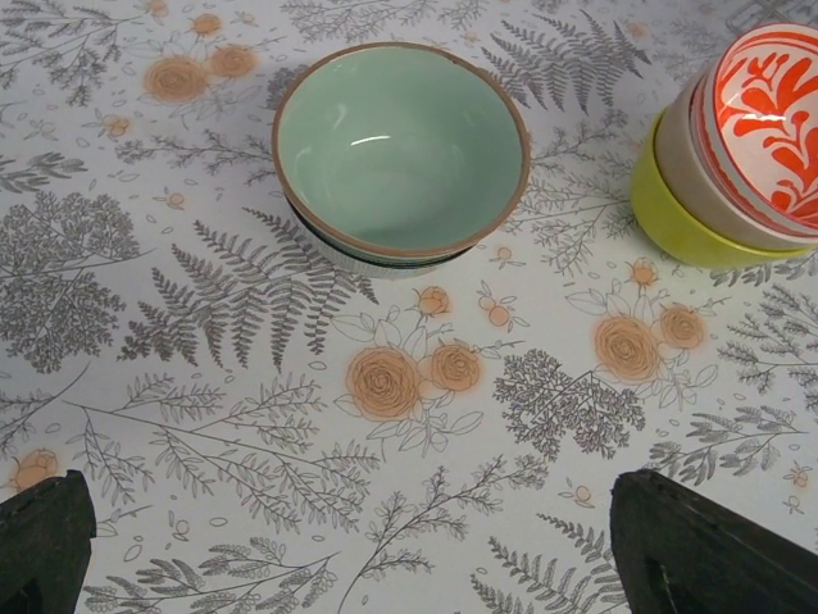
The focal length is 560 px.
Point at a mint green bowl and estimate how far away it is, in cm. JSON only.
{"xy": [398, 130], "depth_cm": 29.9}
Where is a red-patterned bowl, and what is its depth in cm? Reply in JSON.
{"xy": [786, 117], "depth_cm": 32.0}
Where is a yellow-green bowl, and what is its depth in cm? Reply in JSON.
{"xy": [689, 241], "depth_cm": 31.2}
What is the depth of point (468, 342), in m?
0.310
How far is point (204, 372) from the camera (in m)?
0.286
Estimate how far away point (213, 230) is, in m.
0.319
